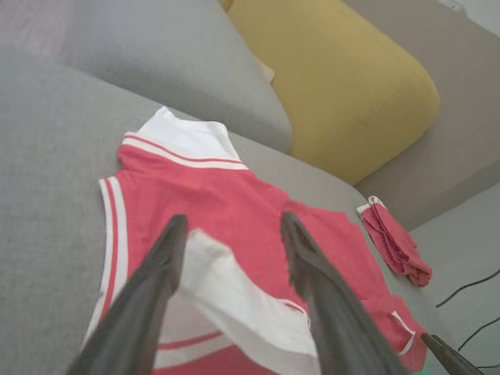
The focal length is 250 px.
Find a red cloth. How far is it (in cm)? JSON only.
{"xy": [395, 244], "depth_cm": 46.0}
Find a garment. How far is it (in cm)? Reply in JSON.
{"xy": [184, 175], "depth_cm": 25.3}
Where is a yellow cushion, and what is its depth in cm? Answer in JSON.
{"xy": [353, 86], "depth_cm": 70.1}
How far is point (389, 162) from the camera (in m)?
0.877
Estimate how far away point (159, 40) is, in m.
0.520
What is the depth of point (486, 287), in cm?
83.8
